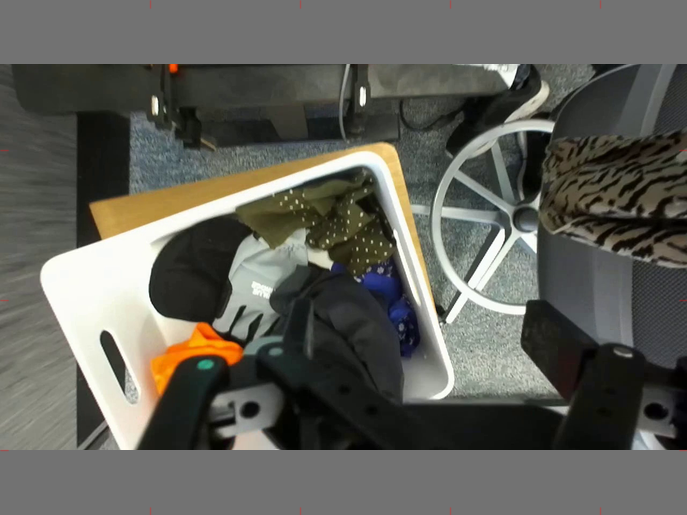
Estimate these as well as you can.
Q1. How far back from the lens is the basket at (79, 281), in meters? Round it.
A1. Approx. 0.46 m

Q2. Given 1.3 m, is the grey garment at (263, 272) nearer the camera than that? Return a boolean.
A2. True

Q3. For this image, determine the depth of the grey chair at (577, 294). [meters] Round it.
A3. Approx. 0.45 m

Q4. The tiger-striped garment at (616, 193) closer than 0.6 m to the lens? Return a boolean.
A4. True

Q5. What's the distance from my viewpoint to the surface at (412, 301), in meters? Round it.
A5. Approx. 0.50 m

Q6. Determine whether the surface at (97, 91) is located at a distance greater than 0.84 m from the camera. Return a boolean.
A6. False

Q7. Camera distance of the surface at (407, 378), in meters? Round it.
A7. Approx. 0.52 m

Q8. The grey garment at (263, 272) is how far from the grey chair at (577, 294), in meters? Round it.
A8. Approx. 0.38 m

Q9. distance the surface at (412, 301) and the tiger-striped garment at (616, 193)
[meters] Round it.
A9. Approx. 0.27 m

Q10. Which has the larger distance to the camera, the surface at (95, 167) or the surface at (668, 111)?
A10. The surface at (95, 167)

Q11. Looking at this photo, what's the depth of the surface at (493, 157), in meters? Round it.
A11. Approx. 1.06 m

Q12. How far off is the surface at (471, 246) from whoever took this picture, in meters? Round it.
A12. Approx. 1.31 m

